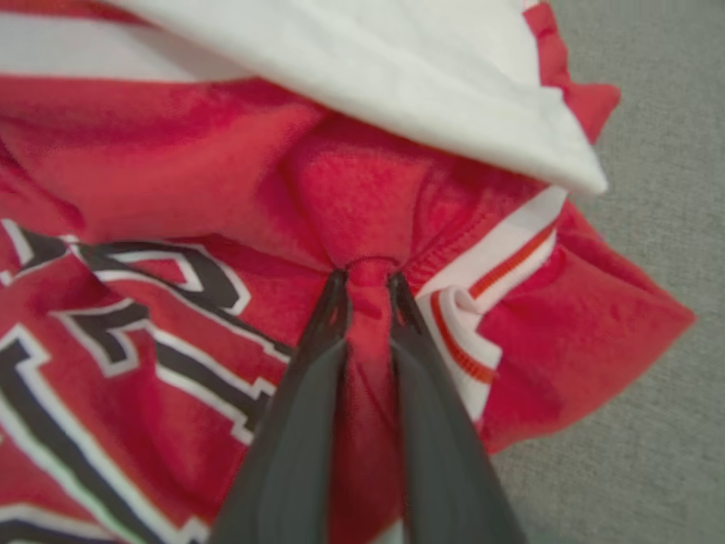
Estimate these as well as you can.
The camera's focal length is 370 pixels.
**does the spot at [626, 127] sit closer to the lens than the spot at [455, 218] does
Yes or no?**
No.

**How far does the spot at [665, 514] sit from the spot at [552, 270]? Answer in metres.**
0.069

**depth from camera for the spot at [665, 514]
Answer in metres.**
0.094

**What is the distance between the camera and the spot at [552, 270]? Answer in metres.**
0.106

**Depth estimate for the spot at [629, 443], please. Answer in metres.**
0.100

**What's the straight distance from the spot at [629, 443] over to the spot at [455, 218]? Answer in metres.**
0.077

